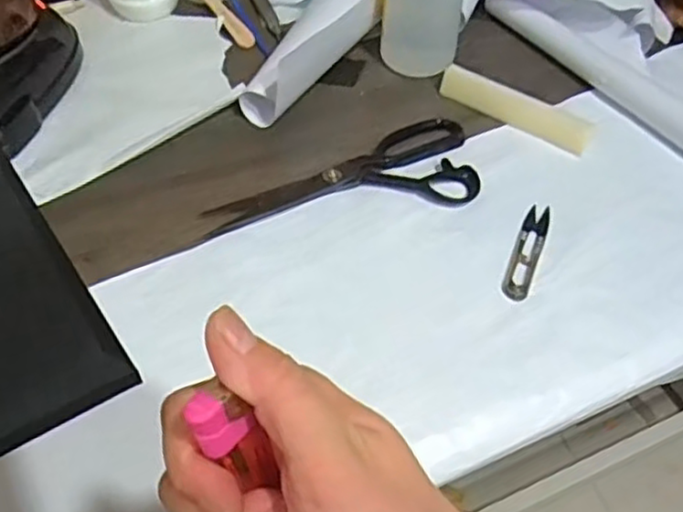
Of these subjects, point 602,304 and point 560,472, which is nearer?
point 602,304

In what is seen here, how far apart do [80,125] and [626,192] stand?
1.624 ft

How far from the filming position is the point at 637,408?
125.6 cm

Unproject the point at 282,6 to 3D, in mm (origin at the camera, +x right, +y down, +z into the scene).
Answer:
(-65, -277, 787)

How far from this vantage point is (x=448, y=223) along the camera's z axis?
0.592m

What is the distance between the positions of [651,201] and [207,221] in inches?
14.85

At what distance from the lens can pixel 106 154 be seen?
64.4 cm

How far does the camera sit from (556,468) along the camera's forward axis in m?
1.219

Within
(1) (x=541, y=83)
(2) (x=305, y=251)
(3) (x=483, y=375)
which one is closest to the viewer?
(3) (x=483, y=375)

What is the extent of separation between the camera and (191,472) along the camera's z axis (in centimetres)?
22.2

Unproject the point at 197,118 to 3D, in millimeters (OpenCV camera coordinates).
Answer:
(-135, -129, 666)

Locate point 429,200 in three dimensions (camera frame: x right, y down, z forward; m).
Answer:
(0.074, -0.047, 0.603)

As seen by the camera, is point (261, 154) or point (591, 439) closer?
point (261, 154)

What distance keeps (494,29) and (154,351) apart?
1.607 ft

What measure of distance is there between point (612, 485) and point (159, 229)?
945 millimetres

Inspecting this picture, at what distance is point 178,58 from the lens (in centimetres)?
71.4

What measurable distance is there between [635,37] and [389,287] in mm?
381

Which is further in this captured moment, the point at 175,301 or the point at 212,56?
the point at 212,56

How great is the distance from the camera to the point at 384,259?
0.565 metres

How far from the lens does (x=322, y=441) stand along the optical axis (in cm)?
21.7

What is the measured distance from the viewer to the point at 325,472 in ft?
0.704

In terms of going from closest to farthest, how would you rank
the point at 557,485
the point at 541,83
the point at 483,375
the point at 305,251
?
the point at 483,375 → the point at 305,251 → the point at 541,83 → the point at 557,485

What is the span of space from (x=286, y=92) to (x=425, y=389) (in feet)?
0.954
